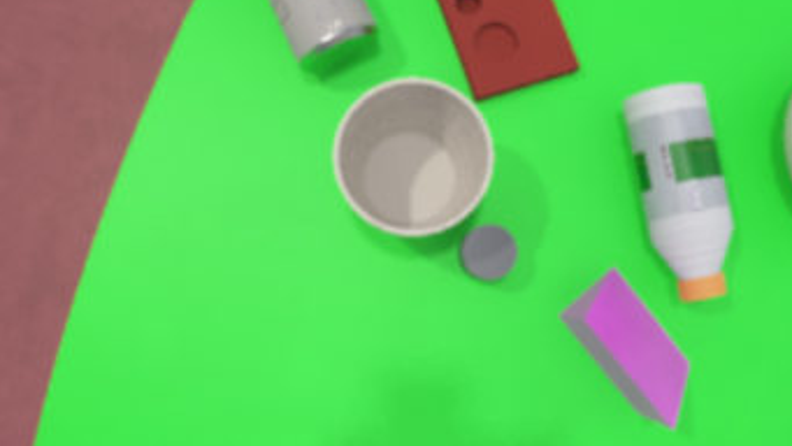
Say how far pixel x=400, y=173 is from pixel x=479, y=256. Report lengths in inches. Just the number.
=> 2.9
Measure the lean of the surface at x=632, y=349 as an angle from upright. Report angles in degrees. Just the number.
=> 39
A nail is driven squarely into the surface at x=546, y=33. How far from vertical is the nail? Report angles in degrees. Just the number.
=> 0
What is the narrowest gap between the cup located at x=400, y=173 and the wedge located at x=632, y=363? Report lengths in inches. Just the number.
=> 3.4
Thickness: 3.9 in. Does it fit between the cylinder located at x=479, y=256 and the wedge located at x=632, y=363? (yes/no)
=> no
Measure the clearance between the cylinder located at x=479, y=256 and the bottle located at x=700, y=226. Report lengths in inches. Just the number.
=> 3.4
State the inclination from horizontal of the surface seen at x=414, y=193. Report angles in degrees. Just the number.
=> 0
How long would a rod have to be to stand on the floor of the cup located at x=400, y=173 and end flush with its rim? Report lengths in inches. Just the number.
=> 2.8
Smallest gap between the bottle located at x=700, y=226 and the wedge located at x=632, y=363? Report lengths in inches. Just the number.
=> 0.9
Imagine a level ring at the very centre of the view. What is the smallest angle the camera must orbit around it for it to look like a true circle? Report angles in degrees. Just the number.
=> 6
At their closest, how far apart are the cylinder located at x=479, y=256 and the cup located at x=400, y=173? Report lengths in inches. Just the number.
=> 0.5
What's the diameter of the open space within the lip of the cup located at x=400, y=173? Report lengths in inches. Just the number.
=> 3.0
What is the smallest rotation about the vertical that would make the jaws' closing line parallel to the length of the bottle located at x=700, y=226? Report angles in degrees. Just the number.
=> 79
